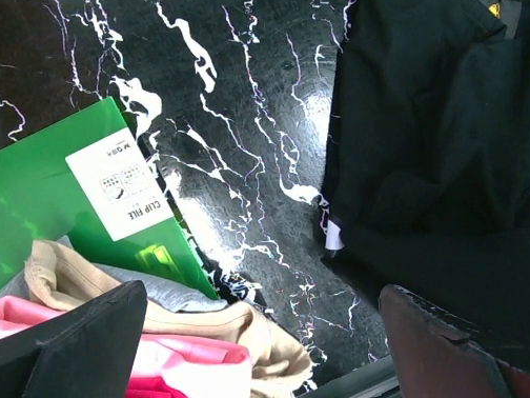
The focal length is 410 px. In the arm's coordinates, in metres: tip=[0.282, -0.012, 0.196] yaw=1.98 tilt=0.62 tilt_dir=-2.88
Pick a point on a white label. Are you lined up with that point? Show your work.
White label: pixel (111, 172)
Going straight down, the gripper lands at: (241, 208)
Offset right in the picture ≈ -0.095 m
Offset up in the picture ≈ 0.029 m
Picture right, in the arm's axes = (cos(yaw), sin(yaw)) = (cos(1.98), sin(1.98)) = (-0.398, 0.917)
Picture up, in the arm's axes = (-sin(yaw), cos(yaw)) = (-0.917, -0.398)
Move = offset right × picture right + offset up × picture up = -0.095 × (-0.398, 0.917) + 0.029 × (-0.917, -0.398) = (0.011, -0.099) m
Target = tip + move = (0.282, -0.012) + (0.011, -0.099) = (0.293, -0.111) m
Length of the move = √(0.011² + (-0.099)²) = 0.100 m
Lined up (within 0.02 m)? 0.100 ≥ 0.02, so no
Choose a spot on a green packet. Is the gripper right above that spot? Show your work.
Green packet: pixel (76, 179)
Going straight down, the gripper lands at: (241, 208)
Offset right in the picture ≈ -0.123 m
Offset up in the picture ≈ 0.024 m
Picture right, in the arm's axes = (cos(yaw), sin(yaw)) = (cos(1.98), sin(1.98)) = (-0.398, 0.917)
Picture up, in the arm's axes = (-sin(yaw), cos(yaw)) = (-0.917, -0.398)
Move = offset right × picture right + offset up × picture up = -0.123 × (-0.398, 0.917) + 0.024 × (-0.917, -0.398) = (0.027, -0.122) m
Target = tip + move = (0.282, -0.012) + (0.027, -0.122) = (0.309, -0.134) m
Length of the move = √(0.027² + (-0.122)²) = 0.125 m
Lined up (within 0.02 m)? 0.125 ≥ 0.02, so no
